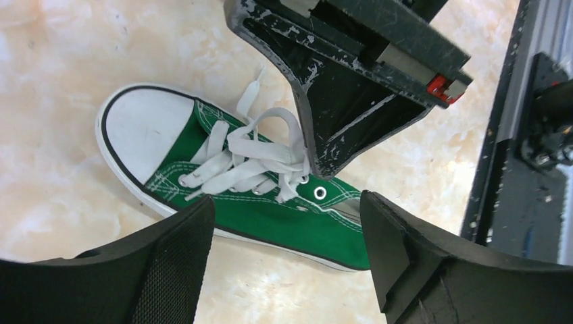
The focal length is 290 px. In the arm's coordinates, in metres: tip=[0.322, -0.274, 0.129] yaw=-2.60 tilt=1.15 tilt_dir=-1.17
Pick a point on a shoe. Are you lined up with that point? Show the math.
Shoe: pixel (184, 152)
Going straight down, the gripper lands at: (258, 213)
Error right in the picture ≈ -0.057 m
Error up in the picture ≈ 0.039 m
Picture right, in the arm's axes = (cos(yaw), sin(yaw)) = (cos(-2.60), sin(-2.60)) = (-0.857, -0.516)
Picture up, in the arm's axes = (-sin(yaw), cos(yaw)) = (0.516, -0.857)
Move = error right × picture right + error up × picture up = -0.057 × (-0.857, -0.516) + 0.039 × (0.516, -0.857) = (0.069, -0.004) m
New position = tip + move = (0.322, -0.274) + (0.069, -0.004) = (0.391, -0.278) m
Length of the move = √(0.069² + (-0.004)²) = 0.069 m
Lined up (within 0.02 m)? 0.069 ≥ 0.02, so no
